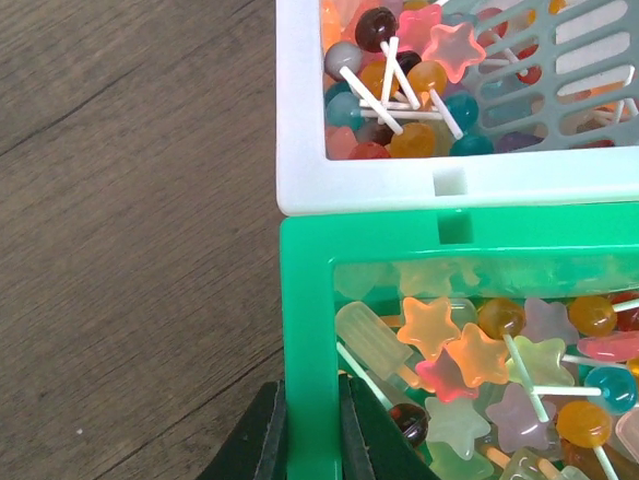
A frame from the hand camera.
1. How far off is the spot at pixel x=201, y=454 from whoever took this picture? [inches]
5.9 inches
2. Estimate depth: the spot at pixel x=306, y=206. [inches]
3.4 inches
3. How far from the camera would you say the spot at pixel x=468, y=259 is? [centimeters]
8.8 centimeters
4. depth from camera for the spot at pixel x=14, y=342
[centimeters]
16.1 centimeters
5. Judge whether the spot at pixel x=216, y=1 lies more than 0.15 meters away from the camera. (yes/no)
Yes
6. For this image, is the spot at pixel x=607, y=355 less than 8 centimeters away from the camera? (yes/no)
No
